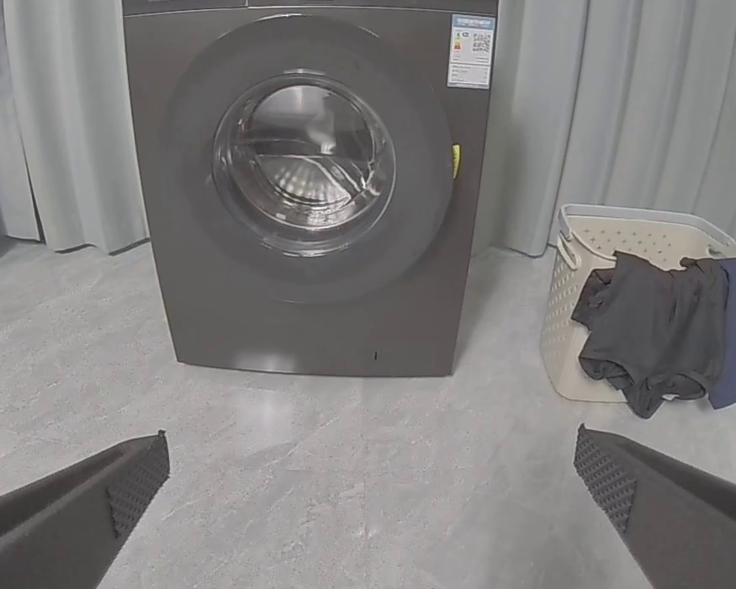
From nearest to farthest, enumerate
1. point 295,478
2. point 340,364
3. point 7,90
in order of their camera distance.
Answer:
point 295,478
point 340,364
point 7,90

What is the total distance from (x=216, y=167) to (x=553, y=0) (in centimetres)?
102.3

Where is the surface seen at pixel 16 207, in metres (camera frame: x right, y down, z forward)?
(-1.207, -0.255, 1.230)

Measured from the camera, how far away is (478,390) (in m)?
0.914

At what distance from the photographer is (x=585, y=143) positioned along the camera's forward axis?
1.224m

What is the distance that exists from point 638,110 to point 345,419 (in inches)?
49.37

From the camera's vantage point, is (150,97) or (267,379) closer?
(150,97)

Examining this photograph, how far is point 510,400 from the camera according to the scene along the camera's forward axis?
2.920ft

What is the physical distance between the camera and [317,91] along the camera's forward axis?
0.623 m

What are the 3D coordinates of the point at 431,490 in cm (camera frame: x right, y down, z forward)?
(10.4, 33.0, 71.7)

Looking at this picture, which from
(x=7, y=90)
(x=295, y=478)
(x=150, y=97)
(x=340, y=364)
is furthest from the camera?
(x=7, y=90)

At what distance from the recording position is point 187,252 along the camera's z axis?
30.05 inches

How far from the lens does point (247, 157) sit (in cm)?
67.9

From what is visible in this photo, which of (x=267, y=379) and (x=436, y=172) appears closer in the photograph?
(x=436, y=172)

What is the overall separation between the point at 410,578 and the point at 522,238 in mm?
1086

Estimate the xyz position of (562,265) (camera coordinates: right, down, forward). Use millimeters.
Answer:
(391, -50, 844)

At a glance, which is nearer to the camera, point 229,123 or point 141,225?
point 229,123

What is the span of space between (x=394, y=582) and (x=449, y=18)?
0.813 m

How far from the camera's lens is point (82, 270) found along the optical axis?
1.239 metres

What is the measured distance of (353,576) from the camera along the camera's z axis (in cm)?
58.8

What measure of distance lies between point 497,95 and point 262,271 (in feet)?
2.679

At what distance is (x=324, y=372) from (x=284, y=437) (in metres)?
0.168

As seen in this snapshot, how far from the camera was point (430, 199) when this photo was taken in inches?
26.16
